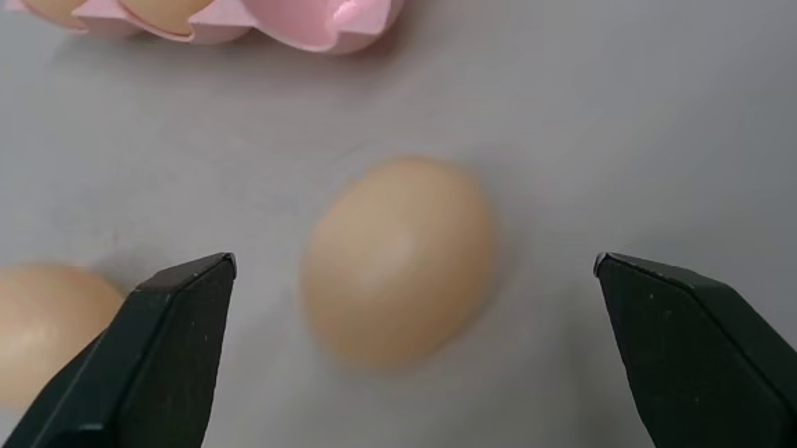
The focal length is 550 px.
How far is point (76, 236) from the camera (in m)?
0.171
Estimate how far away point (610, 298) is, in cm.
9.6
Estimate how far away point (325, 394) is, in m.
0.121
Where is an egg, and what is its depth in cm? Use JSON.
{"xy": [398, 265], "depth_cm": 10.4}
